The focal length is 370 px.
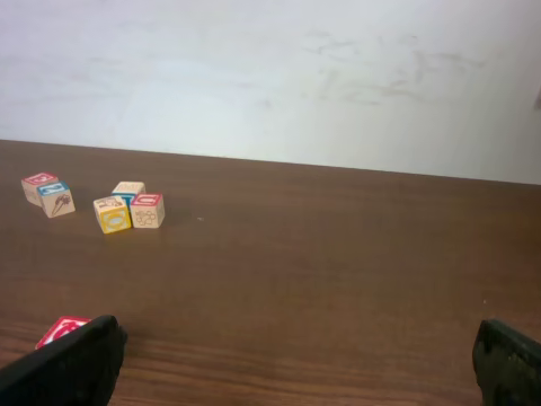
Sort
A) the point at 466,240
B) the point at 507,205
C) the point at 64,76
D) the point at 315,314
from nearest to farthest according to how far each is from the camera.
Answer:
the point at 315,314
the point at 466,240
the point at 507,205
the point at 64,76

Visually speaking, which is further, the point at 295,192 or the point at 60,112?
the point at 60,112

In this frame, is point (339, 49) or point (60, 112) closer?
point (339, 49)

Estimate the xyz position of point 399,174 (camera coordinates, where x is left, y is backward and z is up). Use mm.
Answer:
(-221, -612, 49)

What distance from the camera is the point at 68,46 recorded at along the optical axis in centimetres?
58.1

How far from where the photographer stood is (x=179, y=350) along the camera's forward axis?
0.296m

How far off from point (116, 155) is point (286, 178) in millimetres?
295

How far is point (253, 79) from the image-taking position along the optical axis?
22.50 inches

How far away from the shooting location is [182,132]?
2.060 feet

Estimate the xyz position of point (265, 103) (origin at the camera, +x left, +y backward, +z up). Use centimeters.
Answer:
(0.7, -58.7, 16.0)

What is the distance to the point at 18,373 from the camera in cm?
6.6

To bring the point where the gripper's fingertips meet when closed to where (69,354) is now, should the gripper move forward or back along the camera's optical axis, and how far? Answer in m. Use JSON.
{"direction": "back", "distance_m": 0.018}

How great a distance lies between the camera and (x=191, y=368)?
0.281m

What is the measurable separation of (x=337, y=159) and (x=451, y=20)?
0.862ft

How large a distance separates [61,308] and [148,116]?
1.228 feet

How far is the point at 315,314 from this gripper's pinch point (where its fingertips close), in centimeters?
24.8

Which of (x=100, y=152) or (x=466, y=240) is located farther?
(x=100, y=152)

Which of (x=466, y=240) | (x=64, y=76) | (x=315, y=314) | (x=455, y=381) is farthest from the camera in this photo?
(x=64, y=76)

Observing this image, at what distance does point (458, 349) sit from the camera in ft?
0.977

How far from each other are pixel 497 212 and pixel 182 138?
0.511 m

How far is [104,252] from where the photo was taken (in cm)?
40.4

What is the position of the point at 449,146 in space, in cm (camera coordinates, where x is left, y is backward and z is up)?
(-29.8, -58.7, 9.5)

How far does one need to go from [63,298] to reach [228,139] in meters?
0.362

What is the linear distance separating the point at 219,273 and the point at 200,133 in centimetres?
31.8

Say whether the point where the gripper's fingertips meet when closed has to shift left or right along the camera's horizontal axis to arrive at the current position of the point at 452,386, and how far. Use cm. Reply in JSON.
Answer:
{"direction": "right", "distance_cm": 13.3}

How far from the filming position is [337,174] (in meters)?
0.602

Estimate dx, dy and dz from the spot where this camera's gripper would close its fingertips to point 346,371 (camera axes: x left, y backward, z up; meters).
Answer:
(-0.052, -0.184, -0.096)
